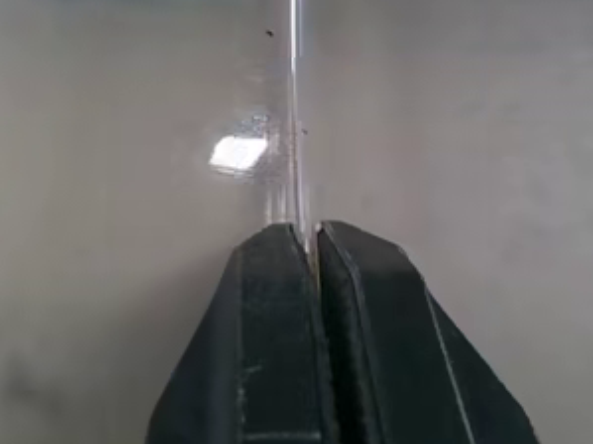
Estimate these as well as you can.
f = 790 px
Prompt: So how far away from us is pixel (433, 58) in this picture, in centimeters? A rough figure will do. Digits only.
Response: 14

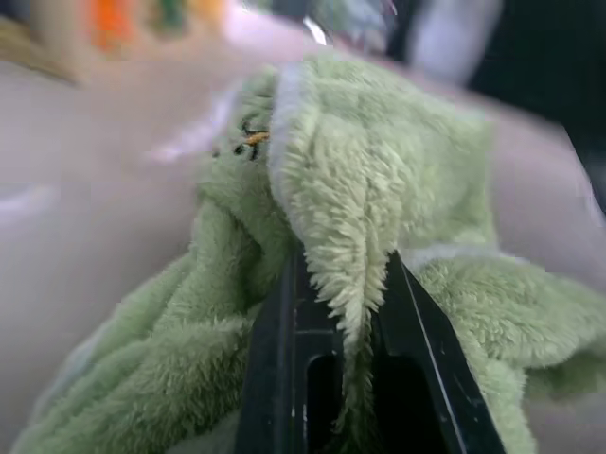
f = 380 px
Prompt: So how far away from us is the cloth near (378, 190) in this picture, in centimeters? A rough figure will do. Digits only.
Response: 7

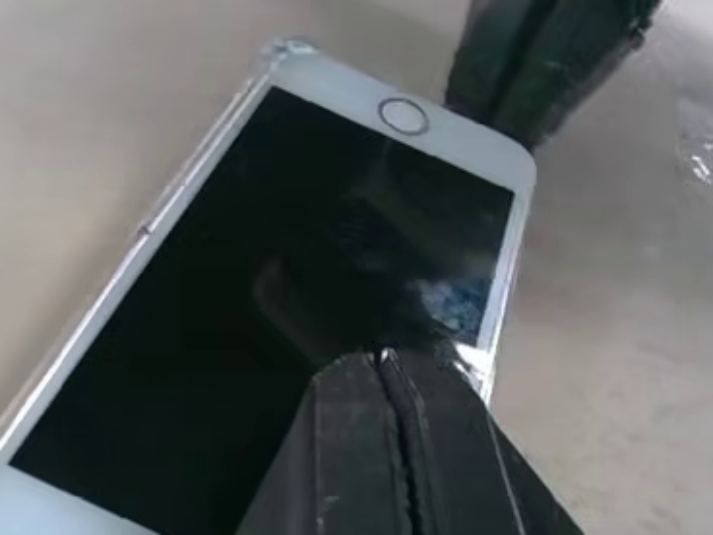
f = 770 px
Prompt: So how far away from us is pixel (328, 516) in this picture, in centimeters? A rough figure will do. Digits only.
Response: 6

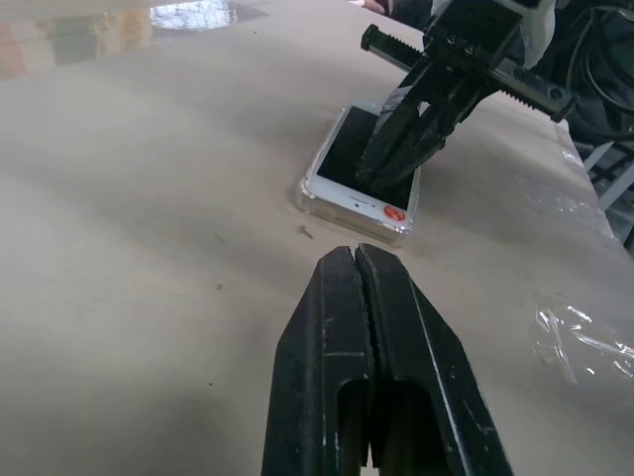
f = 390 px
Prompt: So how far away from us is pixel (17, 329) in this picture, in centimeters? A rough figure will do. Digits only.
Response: 10

